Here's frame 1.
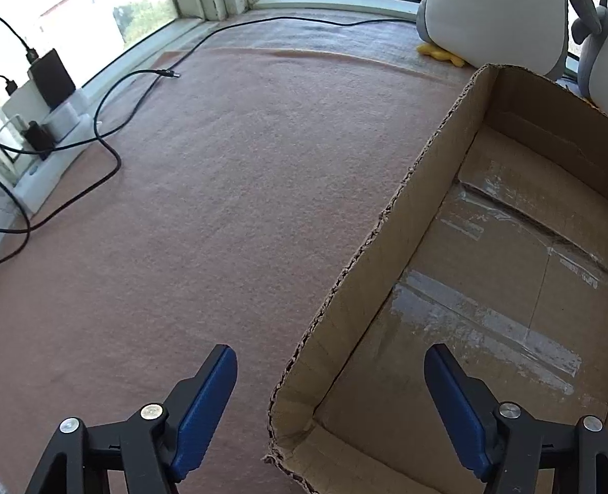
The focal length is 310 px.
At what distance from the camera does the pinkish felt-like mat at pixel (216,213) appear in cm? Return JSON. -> {"estimate_cm": 19.4}
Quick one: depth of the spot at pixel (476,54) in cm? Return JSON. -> {"estimate_cm": 24.5}
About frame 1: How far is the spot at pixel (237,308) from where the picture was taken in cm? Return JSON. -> {"estimate_cm": 16.0}
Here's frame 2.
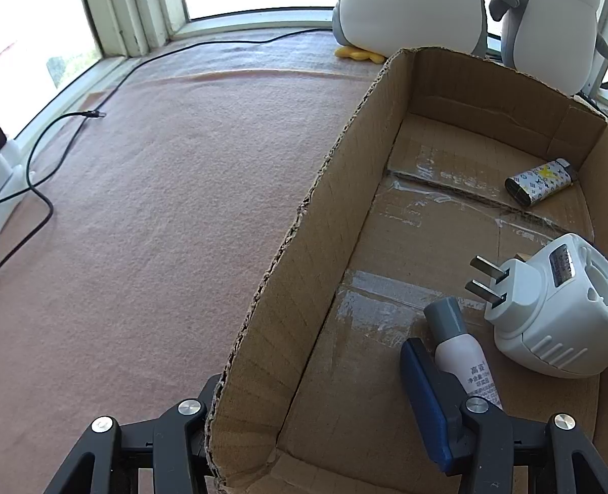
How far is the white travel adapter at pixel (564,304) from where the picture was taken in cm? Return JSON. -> {"estimate_cm": 7.8}
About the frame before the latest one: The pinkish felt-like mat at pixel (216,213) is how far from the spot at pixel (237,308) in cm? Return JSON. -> {"estimate_cm": 6.7}
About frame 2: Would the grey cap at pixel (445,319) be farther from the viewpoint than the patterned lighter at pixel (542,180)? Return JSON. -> {"estimate": false}
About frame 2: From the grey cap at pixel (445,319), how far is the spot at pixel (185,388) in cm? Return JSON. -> {"estimate_cm": 11.7}
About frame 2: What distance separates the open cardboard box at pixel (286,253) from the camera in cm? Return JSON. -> {"estimate_cm": 8.8}
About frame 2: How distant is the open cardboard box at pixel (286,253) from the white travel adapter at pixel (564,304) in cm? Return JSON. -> {"estimate_cm": 9.6}
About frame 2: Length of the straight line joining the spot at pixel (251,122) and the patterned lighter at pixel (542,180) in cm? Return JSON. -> {"estimate_cm": 21.7}
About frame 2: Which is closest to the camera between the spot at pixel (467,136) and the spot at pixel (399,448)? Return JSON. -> {"estimate": "spot at pixel (399,448)"}
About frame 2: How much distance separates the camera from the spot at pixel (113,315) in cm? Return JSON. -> {"estimate_cm": 14.9}
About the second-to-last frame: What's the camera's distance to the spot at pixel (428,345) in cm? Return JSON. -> {"estimate_cm": 13.2}
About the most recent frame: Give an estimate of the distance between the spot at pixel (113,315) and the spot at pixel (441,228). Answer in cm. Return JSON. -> {"estimate_cm": 18.9}
